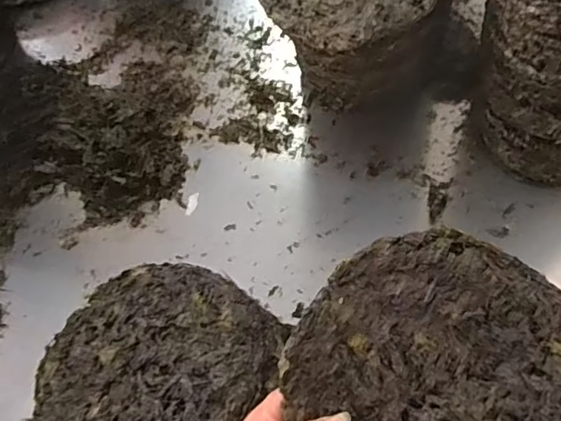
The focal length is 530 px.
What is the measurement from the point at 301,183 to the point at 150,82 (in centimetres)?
29.5

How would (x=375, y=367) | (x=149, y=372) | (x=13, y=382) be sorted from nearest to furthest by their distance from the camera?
(x=375, y=367) → (x=149, y=372) → (x=13, y=382)

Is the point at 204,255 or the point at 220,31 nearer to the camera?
the point at 204,255

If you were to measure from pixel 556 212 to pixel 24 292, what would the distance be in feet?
2.159

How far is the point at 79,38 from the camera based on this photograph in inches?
35.63

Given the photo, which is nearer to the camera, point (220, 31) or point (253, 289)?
point (253, 289)

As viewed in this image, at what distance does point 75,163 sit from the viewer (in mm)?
743

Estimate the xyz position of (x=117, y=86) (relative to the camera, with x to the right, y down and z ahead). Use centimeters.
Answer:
(-24.3, -18.7, 82.4)

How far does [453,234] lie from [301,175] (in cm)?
38.6

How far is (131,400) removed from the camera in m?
0.466

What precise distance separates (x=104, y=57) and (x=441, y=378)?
2.466 ft

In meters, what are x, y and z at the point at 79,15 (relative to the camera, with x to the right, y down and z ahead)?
(-0.339, -0.332, 0.939)

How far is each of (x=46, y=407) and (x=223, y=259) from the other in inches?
9.57

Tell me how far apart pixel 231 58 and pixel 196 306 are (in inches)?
18.15

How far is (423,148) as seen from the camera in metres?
0.694

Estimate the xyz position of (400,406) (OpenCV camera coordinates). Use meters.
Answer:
(0.077, 0.126, 0.331)

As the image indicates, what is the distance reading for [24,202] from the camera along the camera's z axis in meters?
0.737

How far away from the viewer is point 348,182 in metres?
0.681

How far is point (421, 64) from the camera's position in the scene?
0.681m

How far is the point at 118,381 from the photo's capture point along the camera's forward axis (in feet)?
1.575

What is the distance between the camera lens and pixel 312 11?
500 mm

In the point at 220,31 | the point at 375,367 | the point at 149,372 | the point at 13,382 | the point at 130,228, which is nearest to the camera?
the point at 375,367

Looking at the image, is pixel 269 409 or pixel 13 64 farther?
pixel 13 64
